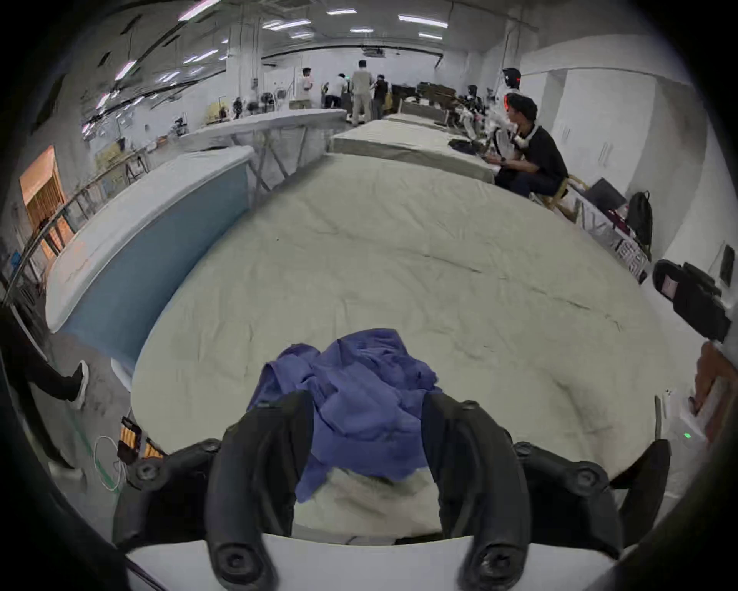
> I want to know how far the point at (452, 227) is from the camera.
~54.0 centimetres
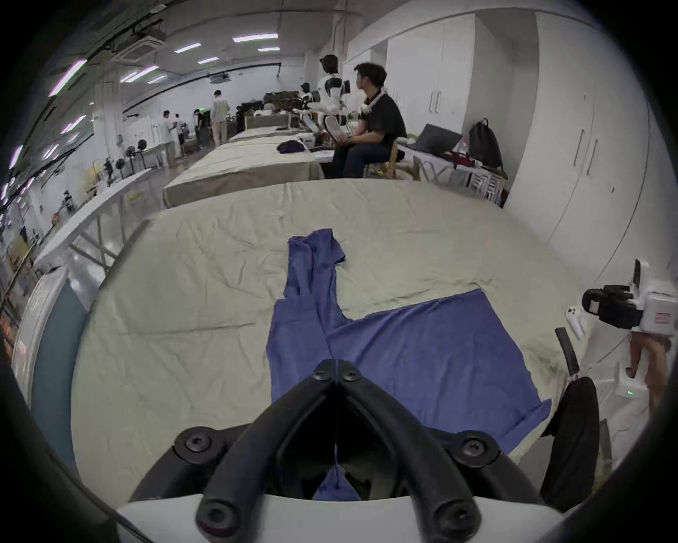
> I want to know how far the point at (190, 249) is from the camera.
~49.7 centimetres
